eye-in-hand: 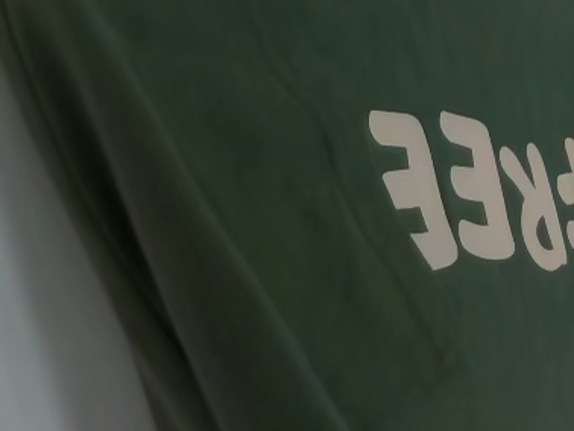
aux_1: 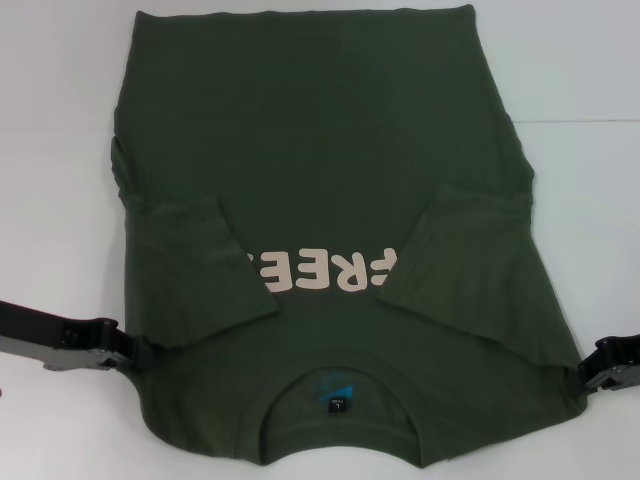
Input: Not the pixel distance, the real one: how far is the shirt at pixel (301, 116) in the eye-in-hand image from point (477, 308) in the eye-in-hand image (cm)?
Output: 9.4 cm
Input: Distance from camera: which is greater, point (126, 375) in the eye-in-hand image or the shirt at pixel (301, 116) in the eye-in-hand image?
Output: the shirt at pixel (301, 116) in the eye-in-hand image
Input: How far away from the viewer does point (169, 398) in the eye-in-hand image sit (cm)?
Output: 20.6 cm
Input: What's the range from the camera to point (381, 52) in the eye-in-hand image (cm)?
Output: 31.7 cm
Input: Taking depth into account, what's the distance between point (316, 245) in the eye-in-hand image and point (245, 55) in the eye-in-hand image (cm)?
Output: 5.7 cm
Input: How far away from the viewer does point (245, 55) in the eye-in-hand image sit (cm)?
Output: 26.4 cm
